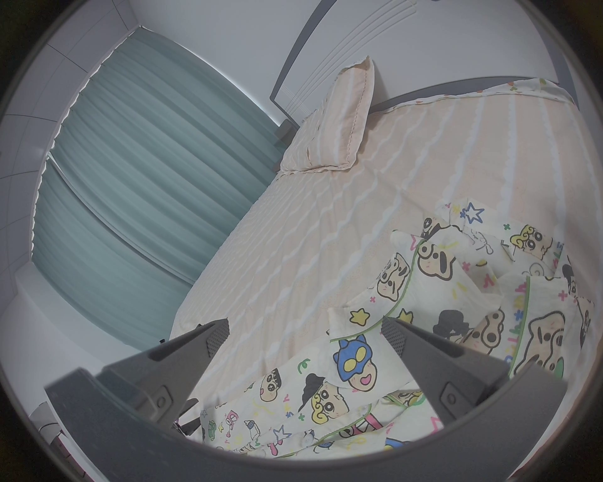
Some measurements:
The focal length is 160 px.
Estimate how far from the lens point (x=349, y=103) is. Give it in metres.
0.402 m.

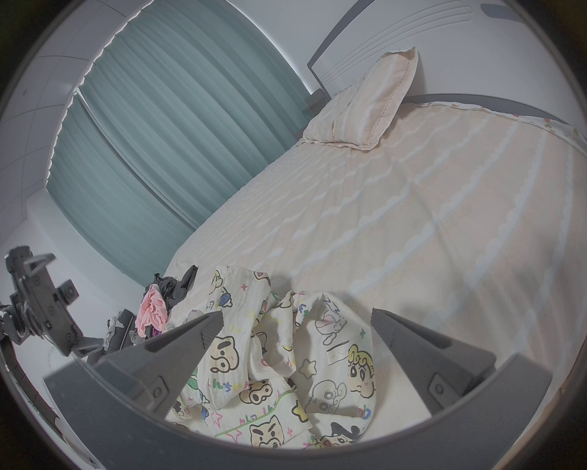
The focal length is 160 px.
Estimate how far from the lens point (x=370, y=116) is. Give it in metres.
0.359 m.

